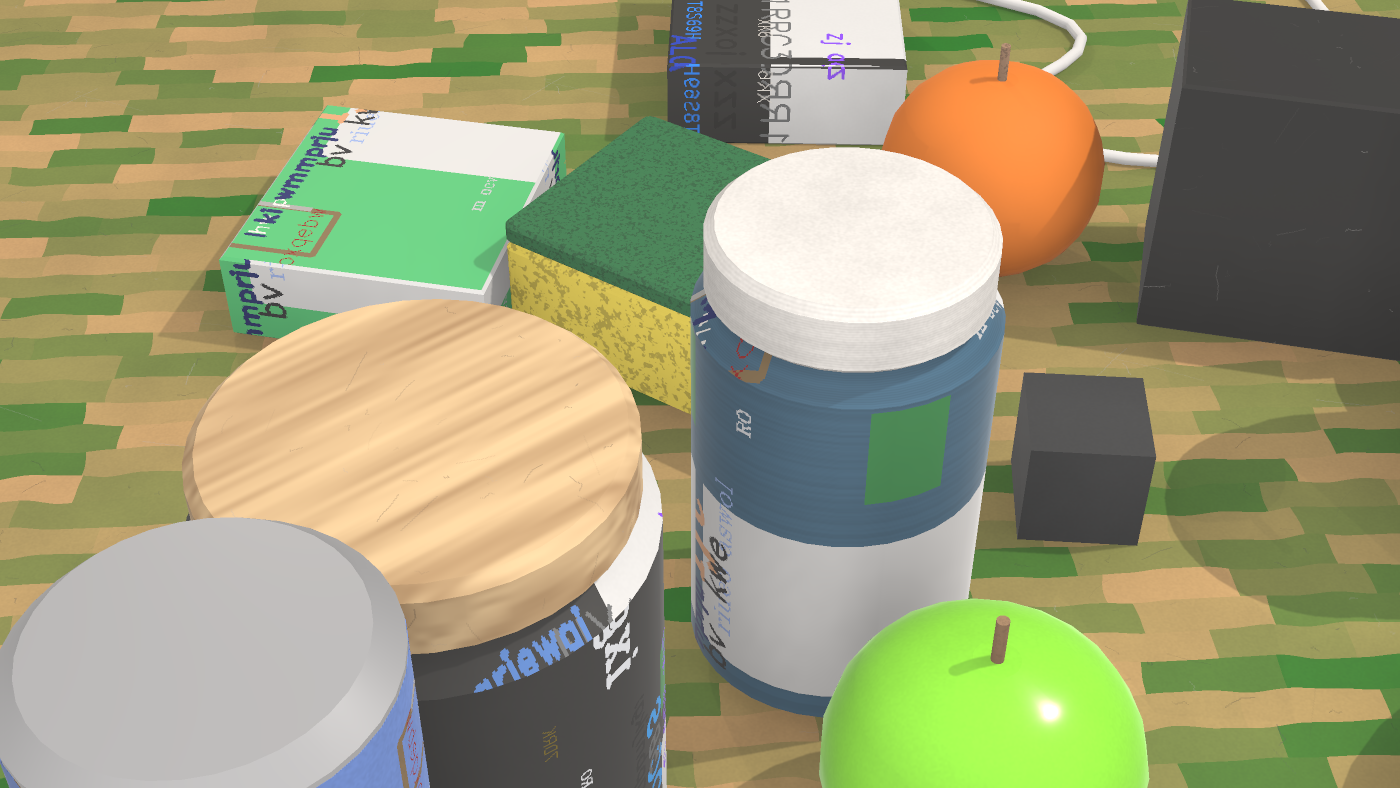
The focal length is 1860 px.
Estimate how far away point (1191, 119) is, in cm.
46.2
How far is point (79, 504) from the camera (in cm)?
45.0
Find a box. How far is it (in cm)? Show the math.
Position in the image: (786, 70)
Opposite edges: (667, 72), (906, 72)
Apparent size = 906 - 667 = 239 px
Physical size ≈ 7.2 cm
Depth = focal length · physical size / apparent size = 1860 · 7.2 / 239 = 56.0 cm
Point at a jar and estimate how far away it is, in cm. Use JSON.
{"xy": [470, 524], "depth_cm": 28.4}
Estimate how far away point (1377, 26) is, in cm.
48.0
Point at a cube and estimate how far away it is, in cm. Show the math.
Position in the image: (1082, 458)
Opposite edges: (1079, 542), (1087, 375)
Apparent size = √((1087 - 1079)² + (542 - 375)²) = 167 px
Physical size ≈ 4.0 cm
Depth = focal length · physical size / apparent size = 1860 · 4.0 / 167 = 44.6 cm
